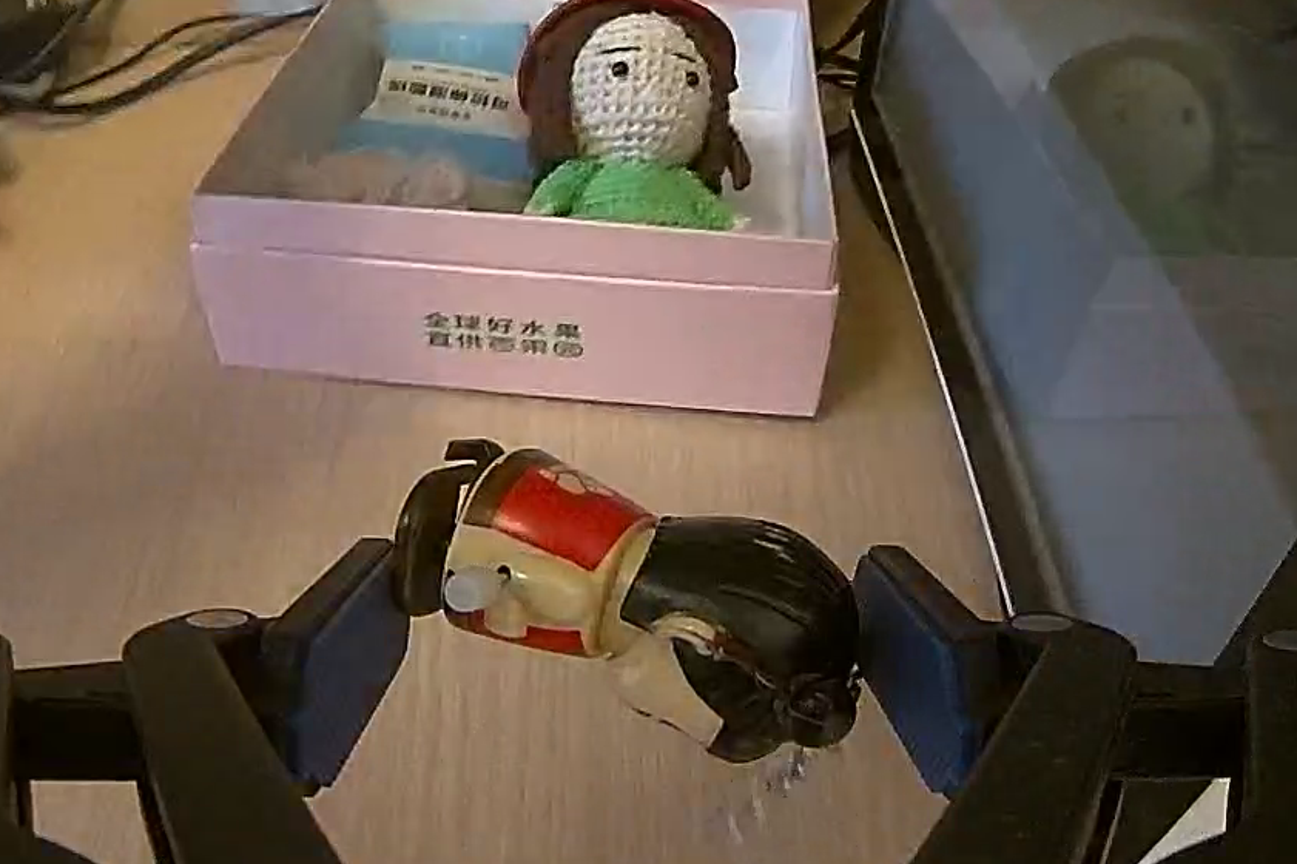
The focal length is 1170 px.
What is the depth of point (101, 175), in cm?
45.7
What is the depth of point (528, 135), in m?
0.403
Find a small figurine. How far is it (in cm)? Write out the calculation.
Pixel: (629, 76)
Edges: (523, 108), (728, 108)
Size in pixels = 728 − 523 = 205 px
Physical size ≈ 7.0 cm
Distance = focal length × physical size / size in pixels = 1170 × 7.0 / 205 = 40.0 cm
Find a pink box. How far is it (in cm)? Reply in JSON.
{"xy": [304, 286], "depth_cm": 34.4}
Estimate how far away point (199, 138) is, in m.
0.482
